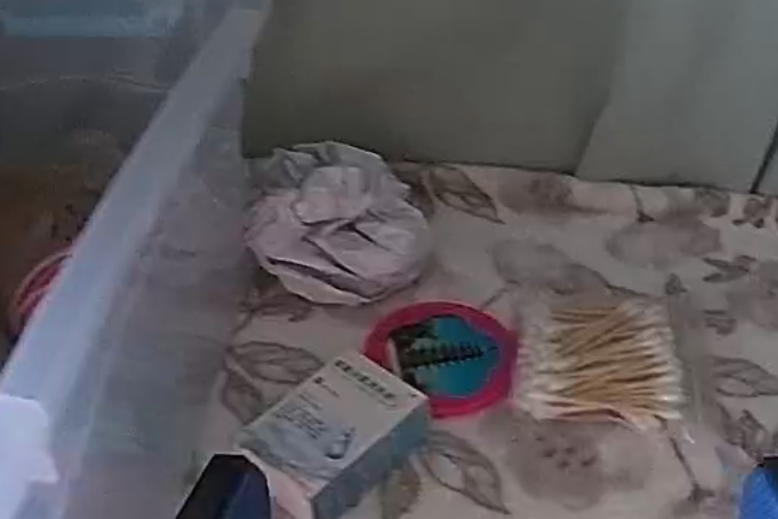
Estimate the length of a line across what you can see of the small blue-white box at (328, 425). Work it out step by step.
True size ≈ 5.2 cm
Edge pixels: (296, 386), (376, 485)
Size in the image = √((376 - 296)² + (485 - 386)²) = 127 px
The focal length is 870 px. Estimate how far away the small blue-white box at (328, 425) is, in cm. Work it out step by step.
Depth = focal length × true size / size in the image = 870 × 5.2 / 127 = 35.6 cm
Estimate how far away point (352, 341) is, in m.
0.41
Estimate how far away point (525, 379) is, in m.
0.37
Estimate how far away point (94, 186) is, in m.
0.40
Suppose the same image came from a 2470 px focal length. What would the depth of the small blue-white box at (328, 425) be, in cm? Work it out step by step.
Depth = focal length × true size / size in the image = 2470 × 5.2 / 127 = 101.1 cm
